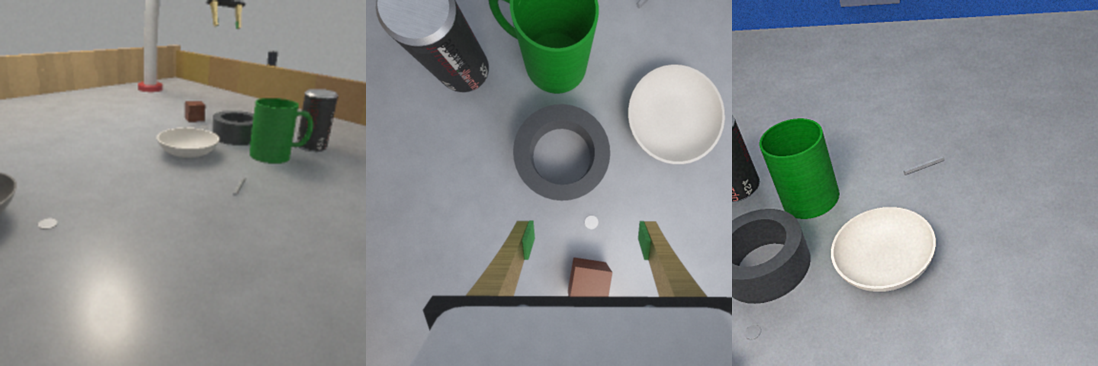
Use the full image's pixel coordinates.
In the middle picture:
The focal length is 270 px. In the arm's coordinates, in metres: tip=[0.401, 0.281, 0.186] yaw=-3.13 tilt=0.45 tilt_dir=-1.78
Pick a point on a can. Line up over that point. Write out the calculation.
Can: at (437, 39)
Going straight down, the gripper lands at: (568, 203)
Error right in the picture ≈ -0.118 m
Error up in the picture ≈ 0.149 m
Picture right, in the arm's axes = (cos(yaw), sin(yaw)) = (cos(-3.13), sin(-3.13)) = (-1.000, -0.012)
Picture up, in the arm's axes = (-sin(yaw), cos(yaw)) = (0.012, -1.000)
Move = error right × picture right + error up × picture up = -0.118 × (-1.000, -0.012) + 0.149 × (0.012, -1.000) = (0.120, -0.148) m
New position = tip + move = (0.401, 0.281) + (0.120, -0.148) = (0.521, 0.133) m
Length of the move = √(0.120² + (-0.148)²) = 0.191 m
Lined up already (within 0.02 m)? 0.191 ≥ 0.02, so no
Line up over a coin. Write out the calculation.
Coin: at (591, 222)
Going straight down, the gripper lands at: (568, 203)
Error right in the picture ≈ 0.031 m
Error up in the picture ≈ -0.025 m
Picture right, in the arm's axes = (cos(yaw), sin(yaw)) = (cos(-3.13), sin(-3.13)) = (-1.000, -0.012)
Picture up, in the arm's axes = (-sin(yaw), cos(yaw)) = (0.012, -1.000)
Move = error right × picture right + error up × picture up = 0.031 × (-1.000, -0.012) + (-0.025) × (0.012, -1.000) = (-0.031, 0.025) m
New position = tip + move = (0.401, 0.281) + (-0.031, 0.025) = (0.370, 0.306) m
Length of the move = √((-0.031)² + 0.025²) = 0.040 m
Lined up already (within 0.02 m)? 0.040 ≥ 0.02, so no
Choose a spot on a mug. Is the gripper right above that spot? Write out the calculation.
Mug: at (552, 33)
Going straight down, the gripper lands at: (568, 203)
Error right in the picture ≈ -0.021 m
Error up in the picture ≈ 0.227 m
Picture right, in the arm's axes = (cos(yaw), sin(yaw)) = (cos(-3.13), sin(-3.13)) = (-1.000, -0.012)
Picture up, in the arm's axes = (-sin(yaw), cos(yaw)) = (0.012, -1.000)
Move = error right × picture right + error up × picture up = -0.021 × (-1.000, -0.012) + 0.227 × (0.012, -1.000) = (0.024, -0.227) m
New position = tip + move = (0.401, 0.281) + (0.024, -0.227) = (0.425, 0.054) m
Length of the move = √(0.024² + (-0.227)²) = 0.228 m
Lined up (within 0.02 m)? 0.228 ≥ 0.02, so no
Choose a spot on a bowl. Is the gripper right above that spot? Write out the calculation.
Bowl: at (676, 114)
Going straight down, the gripper lands at: (568, 203)
Error right in the picture ≈ 0.150 m
Error up in the picture ≈ 0.122 m
Picture right, in the arm's axes = (cos(yaw), sin(yaw)) = (cos(-3.13), sin(-3.13)) = (-1.000, -0.012)
Picture up, in the arm's axes = (-sin(yaw), cos(yaw)) = (0.012, -1.000)
Move = error right × picture right + error up × picture up = 0.150 × (-1.000, -0.012) + 0.122 × (0.012, -1.000) = (-0.149, -0.124) m
New position = tip + move = (0.401, 0.281) + (-0.149, -0.124) = (0.252, 0.157) m
Length of the move = √((-0.149)² + (-0.124)²) = 0.194 m
Lined up (within 0.02 m)? 0.194 ≥ 0.02, so no
